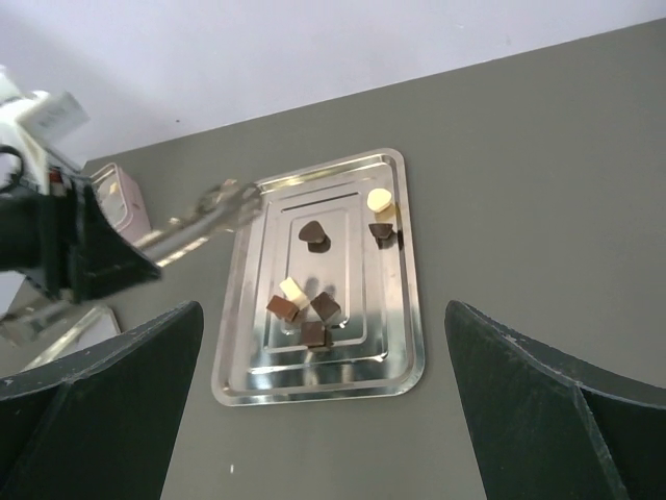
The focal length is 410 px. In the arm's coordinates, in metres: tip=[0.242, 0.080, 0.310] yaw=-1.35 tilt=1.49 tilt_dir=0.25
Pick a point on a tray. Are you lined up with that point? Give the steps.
Tray: pixel (376, 358)
Spot straight below the gripper: (439, 448)
Offset right in the picture ≈ -0.055 m
Offset up in the picture ≈ 0.093 m
Picture right, in the arm's axes = (cos(yaw), sin(yaw)) = (cos(-1.35), sin(-1.35)) = (0.219, -0.976)
Picture up, in the arm's axes = (-sin(yaw), cos(yaw)) = (0.976, 0.219)
Move = offset right × picture right + offset up × picture up = -0.055 × (0.219, -0.976) + 0.093 × (0.976, 0.219) = (0.079, 0.074) m
Goal = tip + move = (0.242, 0.080) + (0.079, 0.074) = (0.321, 0.154) m
Length of the move = √(0.079² + 0.074²) = 0.108 m
Lined up (within 0.02 m)? 0.108 ≥ 0.02, so no
